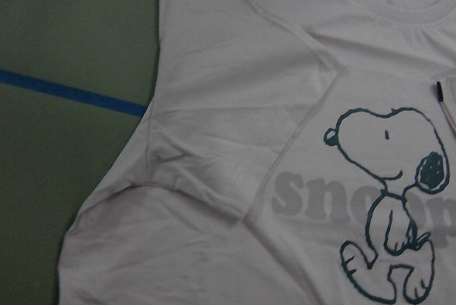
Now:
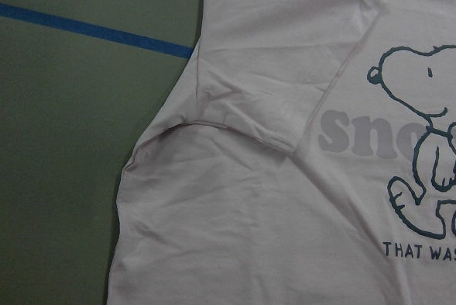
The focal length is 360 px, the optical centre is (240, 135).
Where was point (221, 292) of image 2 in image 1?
out of view
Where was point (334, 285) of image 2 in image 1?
out of view
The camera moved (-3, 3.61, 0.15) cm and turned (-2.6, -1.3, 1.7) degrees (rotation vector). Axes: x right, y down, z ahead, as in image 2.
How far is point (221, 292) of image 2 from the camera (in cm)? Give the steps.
Match in image 1: out of view, so can't triangulate
Estimated depth ≈ 25.4 cm
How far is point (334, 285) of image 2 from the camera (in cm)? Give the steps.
Match in image 1: out of view, so can't triangulate
Estimated depth ≈ 26.7 cm
